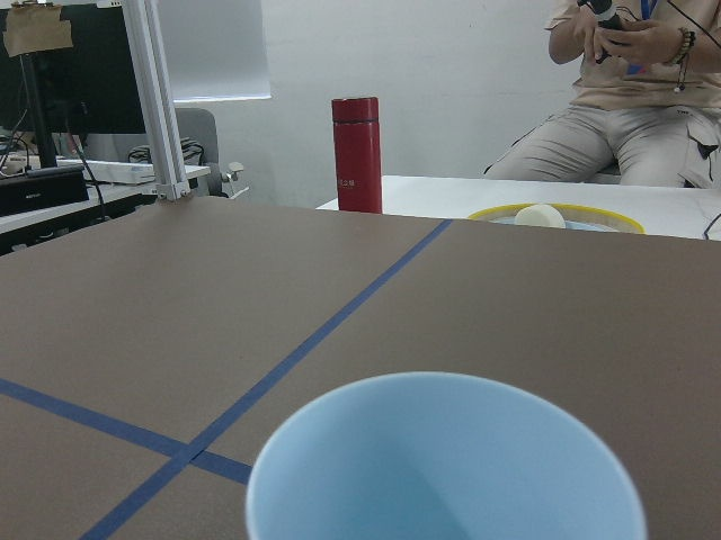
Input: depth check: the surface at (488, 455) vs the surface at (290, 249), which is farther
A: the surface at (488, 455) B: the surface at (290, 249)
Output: B: the surface at (290, 249)
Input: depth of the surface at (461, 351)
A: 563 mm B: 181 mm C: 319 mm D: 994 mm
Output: C: 319 mm
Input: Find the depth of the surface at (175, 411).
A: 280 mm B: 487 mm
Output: A: 280 mm
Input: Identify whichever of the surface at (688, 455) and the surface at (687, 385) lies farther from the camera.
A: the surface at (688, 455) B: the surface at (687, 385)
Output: B: the surface at (687, 385)
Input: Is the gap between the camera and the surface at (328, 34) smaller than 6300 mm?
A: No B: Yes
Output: B: Yes
